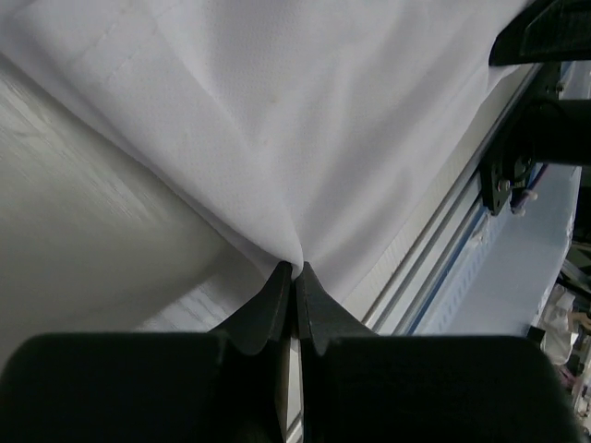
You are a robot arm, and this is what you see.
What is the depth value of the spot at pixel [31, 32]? 9 centimeters.
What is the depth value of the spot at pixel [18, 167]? 9 centimeters.
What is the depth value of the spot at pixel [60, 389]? 3 centimeters.
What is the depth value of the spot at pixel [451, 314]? 35 centimeters.
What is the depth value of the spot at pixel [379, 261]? 23 centimeters.
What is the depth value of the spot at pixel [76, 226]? 11 centimeters.
